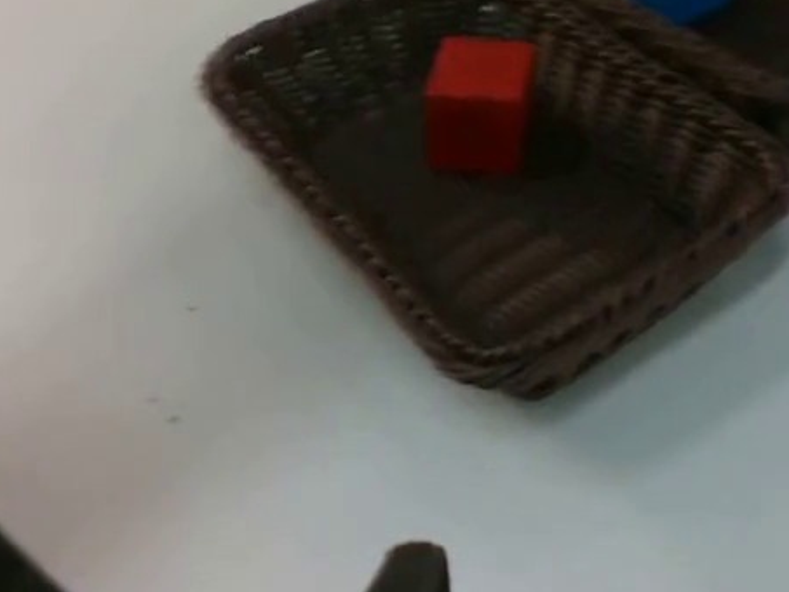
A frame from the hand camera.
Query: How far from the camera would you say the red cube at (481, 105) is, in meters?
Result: 0.536 meters
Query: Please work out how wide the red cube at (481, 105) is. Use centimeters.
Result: 5.4 centimeters
